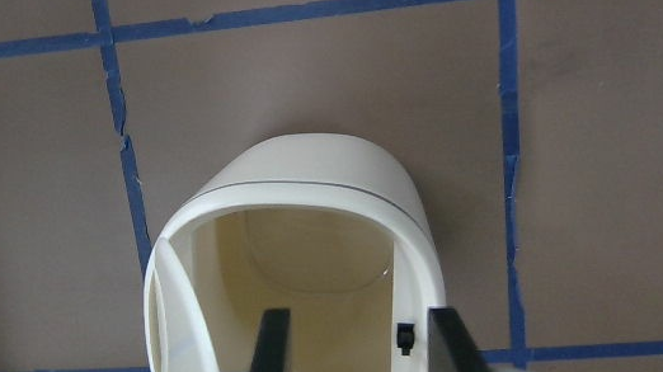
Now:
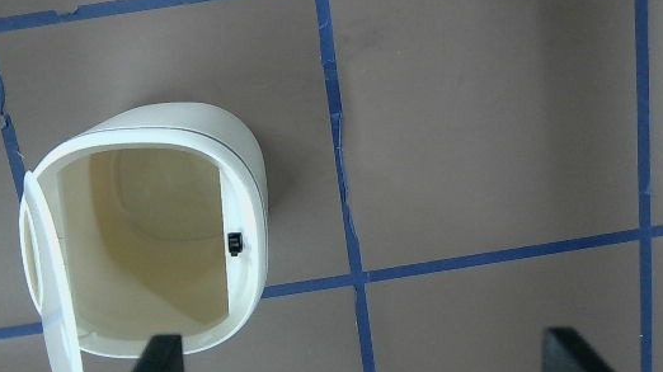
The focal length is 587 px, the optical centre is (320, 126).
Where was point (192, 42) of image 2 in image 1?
[342, 61]
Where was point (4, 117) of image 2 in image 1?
[124, 138]
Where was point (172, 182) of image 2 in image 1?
[306, 224]
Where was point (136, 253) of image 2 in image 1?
[263, 306]
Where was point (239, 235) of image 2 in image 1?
[412, 327]
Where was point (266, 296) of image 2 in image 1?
hidden
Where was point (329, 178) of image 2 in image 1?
[496, 233]
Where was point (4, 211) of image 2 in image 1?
[118, 242]
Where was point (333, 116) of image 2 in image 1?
[508, 158]
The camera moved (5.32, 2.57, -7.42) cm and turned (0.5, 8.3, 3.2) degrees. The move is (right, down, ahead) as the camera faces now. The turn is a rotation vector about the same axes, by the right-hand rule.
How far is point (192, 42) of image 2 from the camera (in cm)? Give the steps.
Match in image 1: (342, 61)
Lens distortion: small
With the camera's turn undone = (342, 61) rotated by (-0.5, -8.3, -3.2) degrees = (253, 67)
Parallax in x = 253 - 192 = 61 px
Pixels from centre = 253 - 320 = -67 px
Depth = (focal length × move right - pixels from centre × move ahead) / parallax = (587 × 5.32 - (-67) × (-7.42)) / 61 = (3122.84 - 497.14) / 61 = 2625.7 / 61 = 43.0 cm
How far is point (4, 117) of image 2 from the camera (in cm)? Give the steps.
Match in image 1: (124, 138)
Lens distortion: small
With the camera's turn undone = (124, 138) rotated by (-0.5, -8.3, -3.2) degrees = (25, 158)
Parallax in y = 158 - 117 = 41 px
Pixels from centre = 158 - 126 = 32 px
Depth = (focal length × move down - pixels from centre × move ahead) / parallax = (587 × 2.57 - 32 × (-7.42)) / 41 = (1508.59 - (-237.44)) / 41 = 1746.03 / 41 = 42.6 cm
